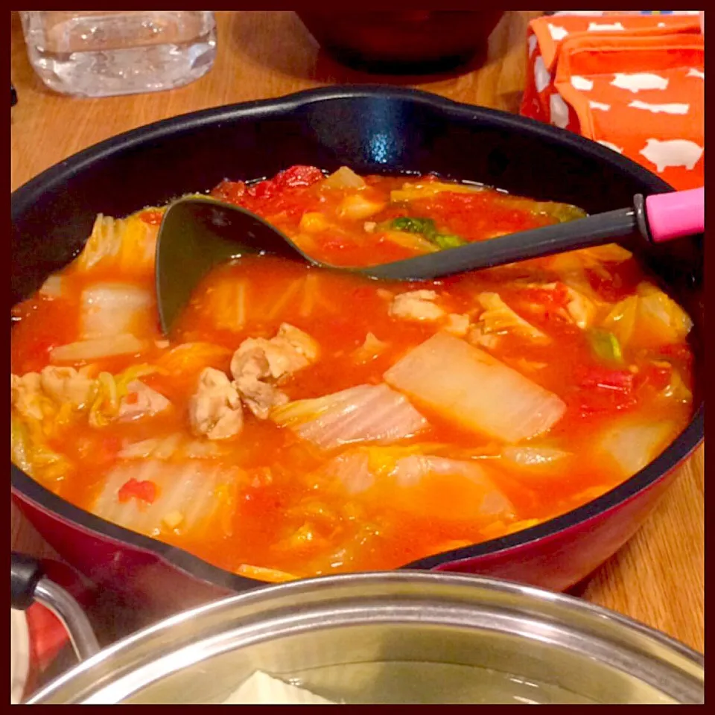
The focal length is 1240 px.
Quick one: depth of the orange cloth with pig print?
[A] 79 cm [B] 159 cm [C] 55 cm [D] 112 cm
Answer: C
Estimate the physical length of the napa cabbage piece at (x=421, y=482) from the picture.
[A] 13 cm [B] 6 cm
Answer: B
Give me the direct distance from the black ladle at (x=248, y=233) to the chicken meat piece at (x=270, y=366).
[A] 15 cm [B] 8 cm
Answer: B
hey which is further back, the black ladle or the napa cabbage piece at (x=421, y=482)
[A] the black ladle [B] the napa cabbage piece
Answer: A
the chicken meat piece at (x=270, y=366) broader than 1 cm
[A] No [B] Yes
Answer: B
